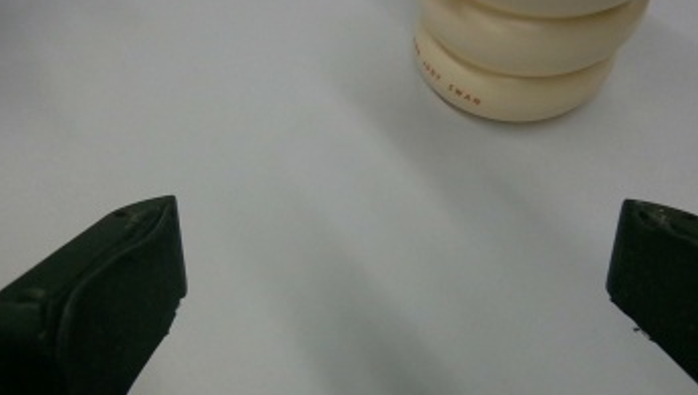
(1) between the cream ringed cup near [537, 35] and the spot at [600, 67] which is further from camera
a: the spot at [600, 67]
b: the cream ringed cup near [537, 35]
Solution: a
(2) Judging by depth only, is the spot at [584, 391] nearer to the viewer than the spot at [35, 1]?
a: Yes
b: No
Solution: a
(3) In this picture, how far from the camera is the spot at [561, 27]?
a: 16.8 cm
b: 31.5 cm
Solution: a
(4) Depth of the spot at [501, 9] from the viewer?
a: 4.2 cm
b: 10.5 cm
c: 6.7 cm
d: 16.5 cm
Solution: d
